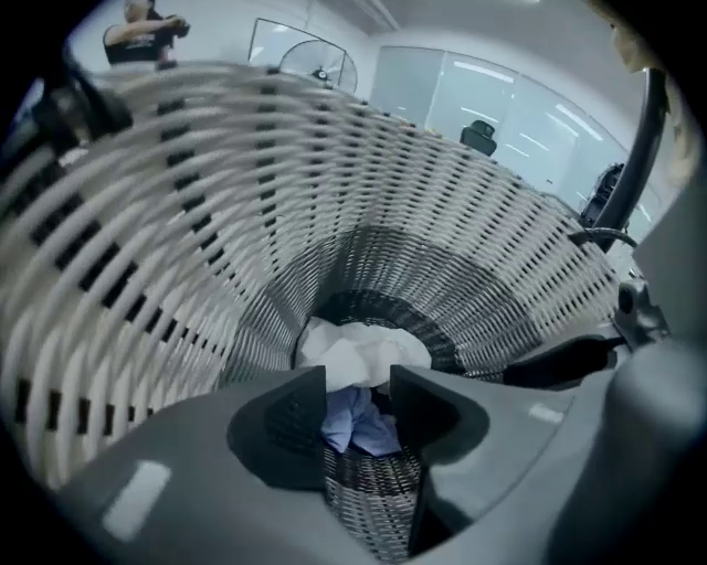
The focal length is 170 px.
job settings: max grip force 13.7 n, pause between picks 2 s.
**Question:** From where this photo was taken, how far away is point (380, 438)?
**Answer:** Approximately 0.24 m.

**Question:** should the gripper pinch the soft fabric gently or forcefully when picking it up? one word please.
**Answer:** gently

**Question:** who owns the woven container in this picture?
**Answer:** can't tell from the photo

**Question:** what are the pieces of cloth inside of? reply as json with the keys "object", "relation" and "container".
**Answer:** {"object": "pieces of cloth", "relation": "in", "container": "woven basket"}

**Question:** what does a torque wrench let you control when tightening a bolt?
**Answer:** how much torque is applied

**Question:** Need depth of the blue garment at (357, 419) from the camera.
**Answer:** Approximately 0.25 m.

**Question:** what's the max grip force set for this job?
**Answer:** the max grip force is set to 13.7 n.

